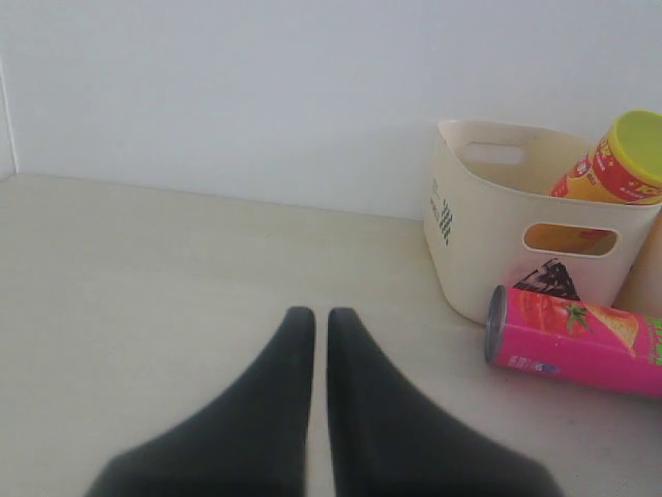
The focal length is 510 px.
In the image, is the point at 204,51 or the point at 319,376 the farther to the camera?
the point at 204,51

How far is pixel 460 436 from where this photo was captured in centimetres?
6.1

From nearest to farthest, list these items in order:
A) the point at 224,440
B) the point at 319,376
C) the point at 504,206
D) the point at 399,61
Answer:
the point at 224,440, the point at 319,376, the point at 504,206, the point at 399,61

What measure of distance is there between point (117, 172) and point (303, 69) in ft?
0.900

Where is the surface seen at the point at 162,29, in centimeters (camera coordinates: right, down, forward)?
(-18.1, -21.4, 56.0)

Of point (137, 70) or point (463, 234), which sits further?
point (137, 70)

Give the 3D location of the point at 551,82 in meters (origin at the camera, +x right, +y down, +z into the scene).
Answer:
(0.243, -0.156, 0.560)

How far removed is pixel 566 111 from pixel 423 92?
0.161 m

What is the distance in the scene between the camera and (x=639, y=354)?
12.89 inches

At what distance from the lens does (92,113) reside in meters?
0.613

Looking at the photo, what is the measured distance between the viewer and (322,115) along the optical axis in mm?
594

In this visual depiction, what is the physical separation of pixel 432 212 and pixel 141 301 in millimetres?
302

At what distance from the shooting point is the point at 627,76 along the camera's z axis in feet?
1.813

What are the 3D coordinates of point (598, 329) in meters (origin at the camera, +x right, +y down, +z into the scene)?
(0.177, 0.068, 0.337)

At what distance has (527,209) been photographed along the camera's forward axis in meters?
0.365

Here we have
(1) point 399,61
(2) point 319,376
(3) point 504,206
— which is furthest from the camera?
(1) point 399,61

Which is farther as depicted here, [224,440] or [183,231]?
[183,231]

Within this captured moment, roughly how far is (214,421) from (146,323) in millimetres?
378

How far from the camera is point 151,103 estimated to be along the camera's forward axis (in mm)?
601

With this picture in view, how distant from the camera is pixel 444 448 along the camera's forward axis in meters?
0.057

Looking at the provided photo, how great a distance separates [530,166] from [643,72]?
0.482ft

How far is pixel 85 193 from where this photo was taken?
62.4 centimetres

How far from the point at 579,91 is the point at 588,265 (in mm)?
264
